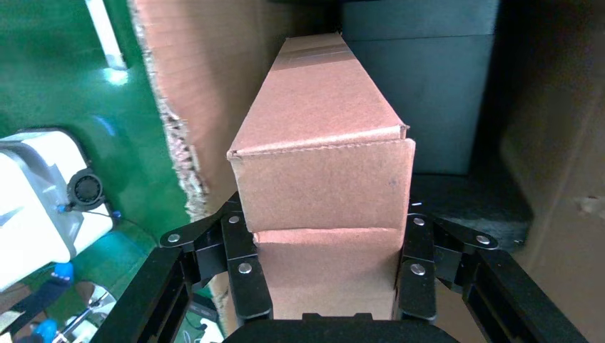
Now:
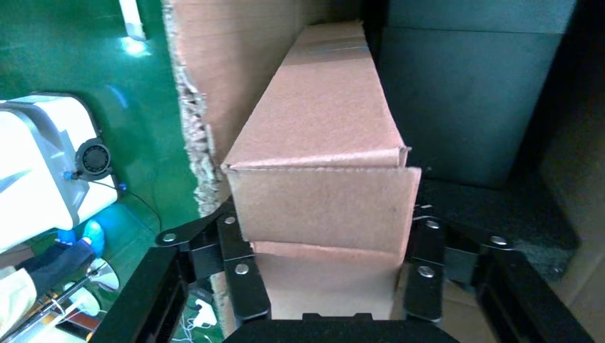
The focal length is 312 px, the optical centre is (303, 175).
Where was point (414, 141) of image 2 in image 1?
hidden
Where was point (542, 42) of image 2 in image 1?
[479, 42]
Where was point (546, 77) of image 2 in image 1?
[486, 72]
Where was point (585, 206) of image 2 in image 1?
[534, 182]
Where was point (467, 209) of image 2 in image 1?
[435, 196]
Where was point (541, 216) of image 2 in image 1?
[500, 196]
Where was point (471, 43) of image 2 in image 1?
[418, 48]
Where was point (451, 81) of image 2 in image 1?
[407, 82]
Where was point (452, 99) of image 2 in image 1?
[410, 99]
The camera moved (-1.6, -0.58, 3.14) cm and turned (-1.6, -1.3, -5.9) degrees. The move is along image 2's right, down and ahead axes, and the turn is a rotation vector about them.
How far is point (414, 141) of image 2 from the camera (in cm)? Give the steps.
Same point in image 1: hidden, so can't triangulate
Estimated depth: about 38.1 cm
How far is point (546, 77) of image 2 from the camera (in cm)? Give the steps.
Same point in image 1: (486, 72)
Lens distortion: small
Corrected for the turn = (486, 72) rotated by (1.6, 1.3, 5.9) degrees = (508, 81)
Parallax in x = 508 - 546 = -38 px
Pixels from centre = 508 - 303 = 205 px
Depth = (focal length * move right - pixels from centre * move ahead) / parallax = (312 * (-1.6) - 205 * 3.14) / (-38) = (-499.2 - 643.7) / (-38) = -1142.9 / (-38) = 30.1 cm
